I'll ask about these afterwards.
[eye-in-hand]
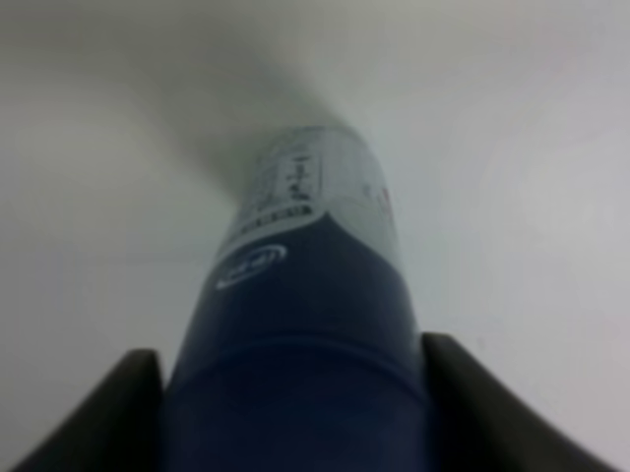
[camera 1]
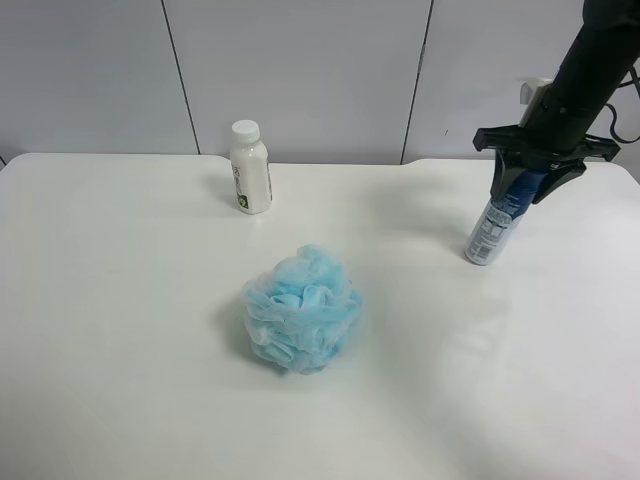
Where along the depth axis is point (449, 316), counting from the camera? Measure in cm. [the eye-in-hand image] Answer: Around 24.5 cm.
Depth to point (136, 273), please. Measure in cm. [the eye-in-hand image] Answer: Around 24.4 cm.
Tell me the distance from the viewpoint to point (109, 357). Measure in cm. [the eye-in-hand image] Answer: Around 26.1 cm.
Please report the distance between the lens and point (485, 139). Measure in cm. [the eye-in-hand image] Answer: Around 21.6 cm.
